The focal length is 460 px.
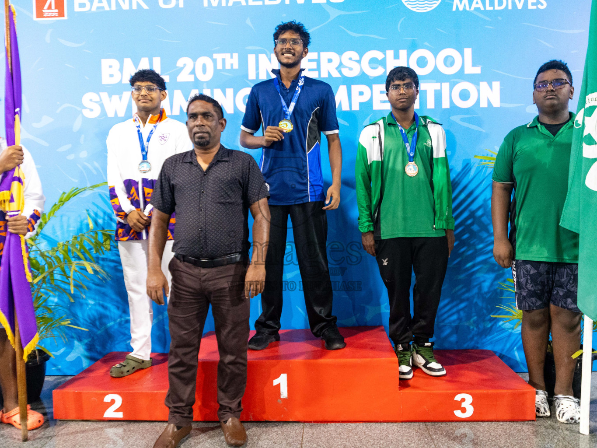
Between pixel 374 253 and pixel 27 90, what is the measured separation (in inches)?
116

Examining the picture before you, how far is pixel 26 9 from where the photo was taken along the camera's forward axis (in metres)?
3.55

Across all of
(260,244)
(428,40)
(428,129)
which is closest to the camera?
(260,244)

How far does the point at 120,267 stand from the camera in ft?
11.9

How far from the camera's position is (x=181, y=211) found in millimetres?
2393

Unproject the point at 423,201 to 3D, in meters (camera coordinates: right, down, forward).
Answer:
(0.76, -0.14, 2.84)

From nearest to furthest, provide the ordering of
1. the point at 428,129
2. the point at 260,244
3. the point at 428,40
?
the point at 260,244 < the point at 428,129 < the point at 428,40

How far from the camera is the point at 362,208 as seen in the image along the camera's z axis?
2.89m

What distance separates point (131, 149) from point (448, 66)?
2.35m

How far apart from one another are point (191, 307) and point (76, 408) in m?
1.07

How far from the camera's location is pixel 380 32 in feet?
11.4

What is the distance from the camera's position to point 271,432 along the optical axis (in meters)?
2.59

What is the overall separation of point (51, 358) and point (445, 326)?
120 inches

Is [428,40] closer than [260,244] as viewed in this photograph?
No

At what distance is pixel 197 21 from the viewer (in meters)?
3.51

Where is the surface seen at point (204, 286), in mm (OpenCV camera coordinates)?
(-486, 323, 2377)

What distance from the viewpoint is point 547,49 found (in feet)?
11.3

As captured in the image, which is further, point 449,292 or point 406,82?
point 449,292

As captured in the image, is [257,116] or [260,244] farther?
[257,116]

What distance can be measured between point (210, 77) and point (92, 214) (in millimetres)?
1406

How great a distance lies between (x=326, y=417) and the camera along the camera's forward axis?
2.69 meters

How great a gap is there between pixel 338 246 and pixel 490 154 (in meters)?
1.34

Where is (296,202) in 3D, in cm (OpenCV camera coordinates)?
(-1, -13, 280)
